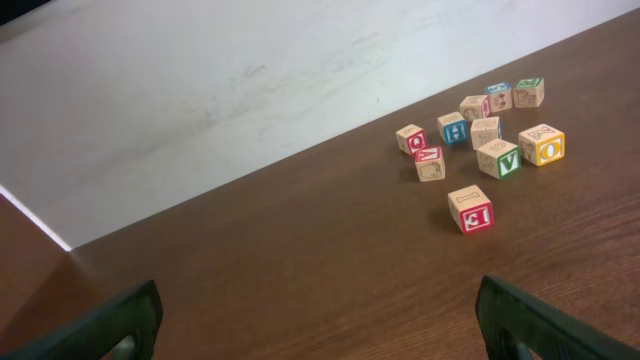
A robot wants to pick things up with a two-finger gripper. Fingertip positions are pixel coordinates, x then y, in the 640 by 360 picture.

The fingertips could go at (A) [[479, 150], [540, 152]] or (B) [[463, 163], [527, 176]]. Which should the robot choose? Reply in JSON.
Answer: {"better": "B", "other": "slips"}

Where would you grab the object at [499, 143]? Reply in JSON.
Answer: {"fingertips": [[468, 165], [530, 170]]}

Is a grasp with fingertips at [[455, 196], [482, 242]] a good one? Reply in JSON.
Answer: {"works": true}

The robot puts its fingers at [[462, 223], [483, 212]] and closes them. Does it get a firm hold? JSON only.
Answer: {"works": false, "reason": "too_narrow"}

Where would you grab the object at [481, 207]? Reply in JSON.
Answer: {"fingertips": [[444, 224], [497, 208]]}

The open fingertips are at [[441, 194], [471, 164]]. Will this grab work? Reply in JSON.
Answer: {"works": false, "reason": "misses"}

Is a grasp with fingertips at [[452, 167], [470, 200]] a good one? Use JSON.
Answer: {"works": false, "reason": "finger_hits_object"}

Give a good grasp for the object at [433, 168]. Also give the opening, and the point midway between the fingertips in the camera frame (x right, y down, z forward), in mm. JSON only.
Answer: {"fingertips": [[411, 173], [454, 167]], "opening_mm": 53, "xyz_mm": [140, -13, 409]}

